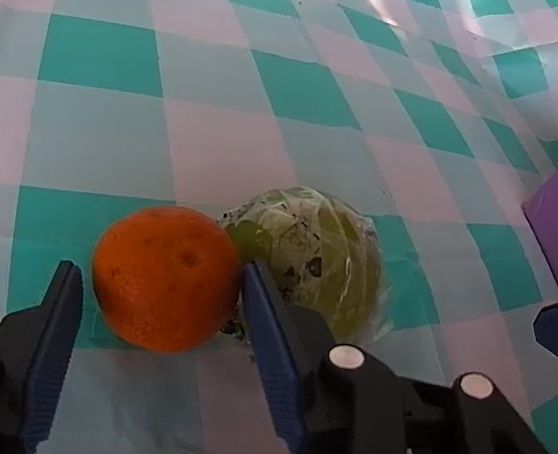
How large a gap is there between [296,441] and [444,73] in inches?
15.06

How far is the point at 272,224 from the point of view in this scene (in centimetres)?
13.5

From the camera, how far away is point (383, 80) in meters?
0.31

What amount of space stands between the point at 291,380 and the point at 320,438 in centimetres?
1.3

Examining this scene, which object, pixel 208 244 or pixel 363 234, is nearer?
pixel 208 244

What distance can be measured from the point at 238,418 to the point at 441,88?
318mm

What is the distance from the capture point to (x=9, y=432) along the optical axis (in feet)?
0.20

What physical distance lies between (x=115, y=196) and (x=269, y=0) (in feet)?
0.74

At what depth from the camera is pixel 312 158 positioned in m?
0.21

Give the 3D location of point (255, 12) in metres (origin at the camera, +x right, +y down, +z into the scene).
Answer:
(-0.011, -0.144, 0.282)

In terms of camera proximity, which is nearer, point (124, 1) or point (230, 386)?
point (230, 386)

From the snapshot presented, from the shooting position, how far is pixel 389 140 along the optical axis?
0.26m

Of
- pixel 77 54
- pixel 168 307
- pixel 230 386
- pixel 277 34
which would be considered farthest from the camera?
pixel 277 34

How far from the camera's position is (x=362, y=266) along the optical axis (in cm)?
14.0

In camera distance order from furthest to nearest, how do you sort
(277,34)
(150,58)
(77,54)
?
1. (277,34)
2. (150,58)
3. (77,54)

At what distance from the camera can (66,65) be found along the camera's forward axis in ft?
0.57

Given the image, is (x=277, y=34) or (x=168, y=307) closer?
(x=168, y=307)

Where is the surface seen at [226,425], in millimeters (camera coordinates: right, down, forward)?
(-13, 60, 127)

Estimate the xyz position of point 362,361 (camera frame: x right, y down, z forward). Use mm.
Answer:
(17, 27, 87)

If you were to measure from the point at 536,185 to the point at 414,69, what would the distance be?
5.77 inches

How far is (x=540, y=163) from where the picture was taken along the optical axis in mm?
383

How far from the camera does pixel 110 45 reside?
0.20 metres

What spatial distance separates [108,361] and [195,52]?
0.549ft
